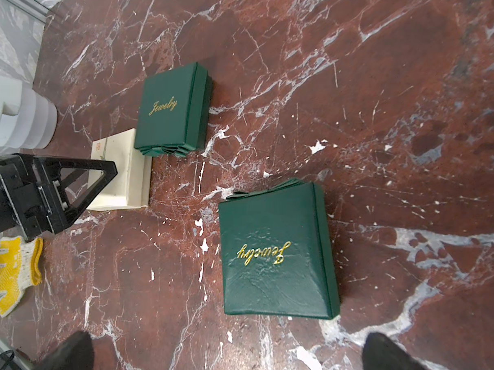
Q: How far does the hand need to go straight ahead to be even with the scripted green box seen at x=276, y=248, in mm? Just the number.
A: 97
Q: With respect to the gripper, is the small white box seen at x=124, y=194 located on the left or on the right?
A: left
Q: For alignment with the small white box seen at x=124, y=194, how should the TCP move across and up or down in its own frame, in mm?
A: left 119, down 64
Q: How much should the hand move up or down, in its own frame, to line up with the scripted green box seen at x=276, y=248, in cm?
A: down 3.9
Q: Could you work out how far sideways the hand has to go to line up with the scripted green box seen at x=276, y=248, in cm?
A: right 3.6
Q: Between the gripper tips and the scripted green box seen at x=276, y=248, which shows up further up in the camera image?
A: the scripted green box seen at x=276, y=248
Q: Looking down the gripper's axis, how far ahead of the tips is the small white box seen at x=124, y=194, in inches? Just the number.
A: 8.7
